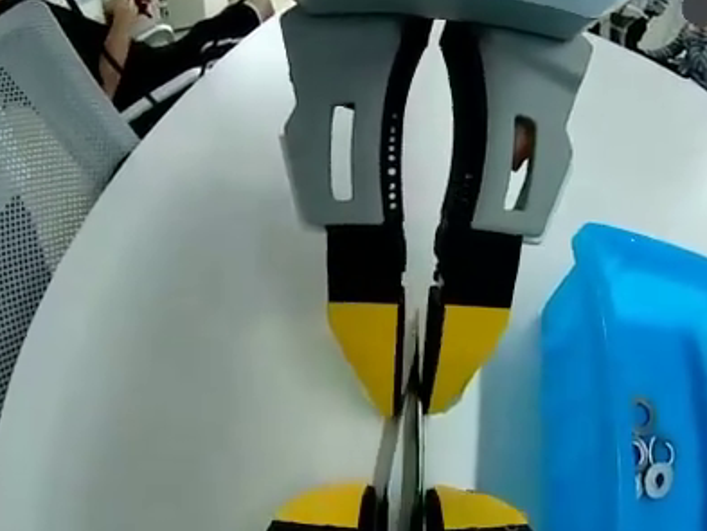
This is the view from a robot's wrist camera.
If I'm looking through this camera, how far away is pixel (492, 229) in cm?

9.8 cm

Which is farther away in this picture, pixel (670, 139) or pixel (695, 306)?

Pixel (670, 139)

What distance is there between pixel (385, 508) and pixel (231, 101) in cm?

27.9 cm

